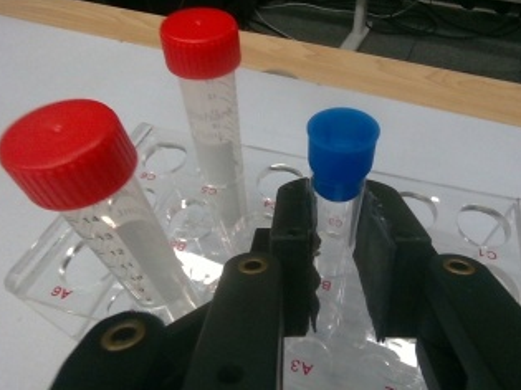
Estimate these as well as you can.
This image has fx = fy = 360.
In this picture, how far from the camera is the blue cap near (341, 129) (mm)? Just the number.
68
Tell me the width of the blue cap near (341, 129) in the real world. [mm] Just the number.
12
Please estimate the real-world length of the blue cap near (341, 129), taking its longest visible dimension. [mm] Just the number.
19
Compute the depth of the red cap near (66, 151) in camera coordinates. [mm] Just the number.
61
